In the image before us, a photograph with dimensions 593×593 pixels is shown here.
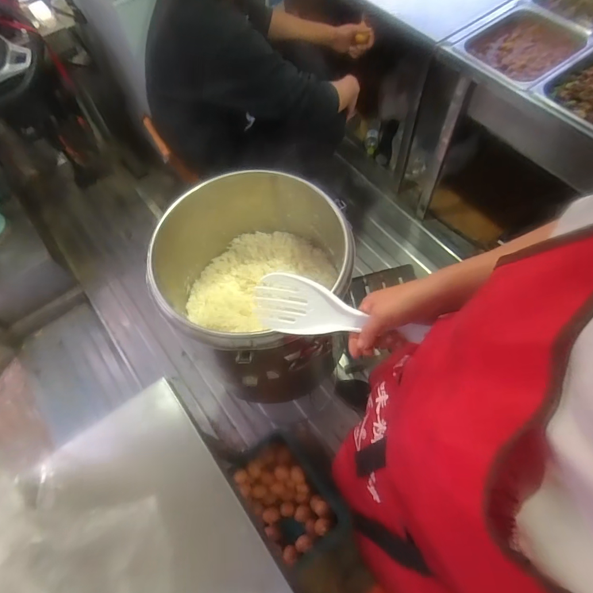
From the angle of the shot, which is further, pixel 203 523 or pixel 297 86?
pixel 297 86

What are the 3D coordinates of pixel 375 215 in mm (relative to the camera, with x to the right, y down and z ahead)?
(346, -355, 1752)

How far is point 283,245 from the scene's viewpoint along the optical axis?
948 millimetres

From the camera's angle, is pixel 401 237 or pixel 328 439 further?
pixel 401 237

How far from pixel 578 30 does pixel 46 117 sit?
76.78 inches

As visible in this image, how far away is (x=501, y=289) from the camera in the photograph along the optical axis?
0.328 m

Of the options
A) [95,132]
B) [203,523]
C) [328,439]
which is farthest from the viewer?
[95,132]

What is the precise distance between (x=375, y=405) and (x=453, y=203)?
56.22 inches

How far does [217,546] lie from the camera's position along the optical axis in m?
0.668

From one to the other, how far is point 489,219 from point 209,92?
1247 millimetres

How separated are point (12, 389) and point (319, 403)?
1.477 m

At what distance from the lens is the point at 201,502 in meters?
0.724

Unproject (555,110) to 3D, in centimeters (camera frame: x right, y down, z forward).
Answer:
(67.5, -48.4, 103.5)

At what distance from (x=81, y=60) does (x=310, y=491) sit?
6.025 feet

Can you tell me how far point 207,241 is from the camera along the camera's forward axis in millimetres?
917

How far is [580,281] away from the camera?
0.810 ft

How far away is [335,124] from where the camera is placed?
118.3 cm

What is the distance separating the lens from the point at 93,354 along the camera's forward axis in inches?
63.58

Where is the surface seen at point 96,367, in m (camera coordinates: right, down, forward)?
(-0.802, 0.284, 1.618)

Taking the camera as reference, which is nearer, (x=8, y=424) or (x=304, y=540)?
(x=304, y=540)

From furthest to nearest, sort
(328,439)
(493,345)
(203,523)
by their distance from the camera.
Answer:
(328,439) → (203,523) → (493,345)

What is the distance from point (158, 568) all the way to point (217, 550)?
0.301 ft

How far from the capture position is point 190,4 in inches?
38.44
